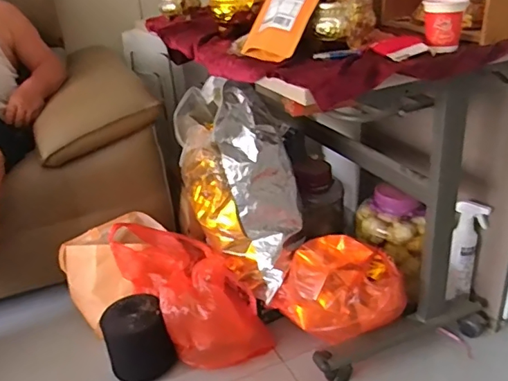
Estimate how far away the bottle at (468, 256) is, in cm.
124.8
